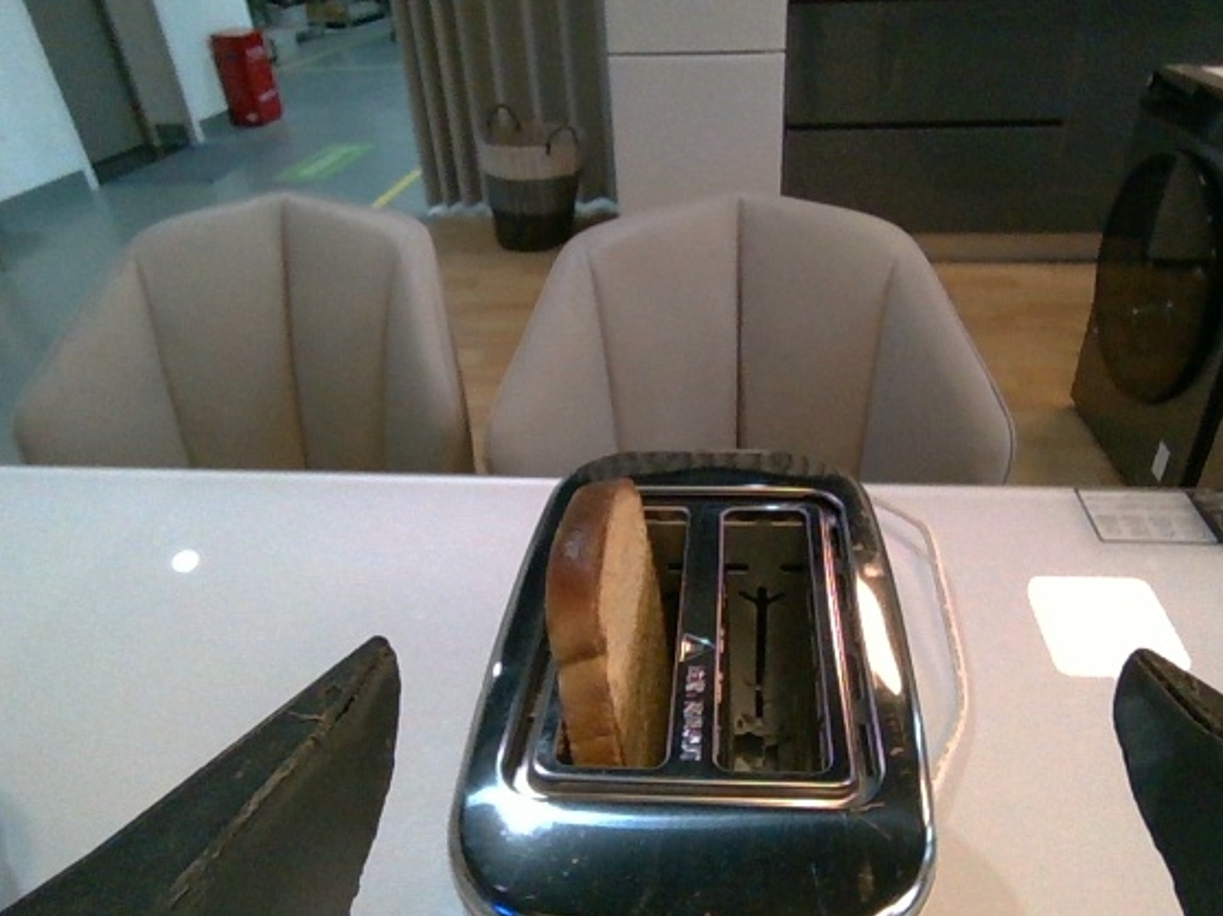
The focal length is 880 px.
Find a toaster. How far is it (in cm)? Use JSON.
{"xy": [695, 822], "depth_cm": 26.5}
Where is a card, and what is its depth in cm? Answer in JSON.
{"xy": [1178, 513], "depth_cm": 71.3}
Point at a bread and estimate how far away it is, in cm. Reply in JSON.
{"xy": [601, 621], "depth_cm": 29.2}
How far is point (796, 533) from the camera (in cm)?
40.1
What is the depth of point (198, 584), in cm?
66.7
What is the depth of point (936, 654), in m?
0.582
